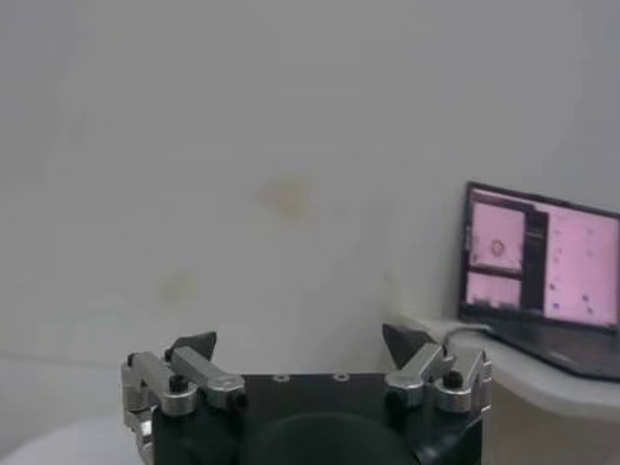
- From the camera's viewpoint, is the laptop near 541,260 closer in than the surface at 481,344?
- no
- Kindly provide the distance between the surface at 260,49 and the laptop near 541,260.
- approx. 65.3 cm
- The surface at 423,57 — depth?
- approx. 79.4 cm
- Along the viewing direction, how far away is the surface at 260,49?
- approx. 71.3 cm
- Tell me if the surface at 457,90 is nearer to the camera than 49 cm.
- no
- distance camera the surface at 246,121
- approx. 70.6 cm
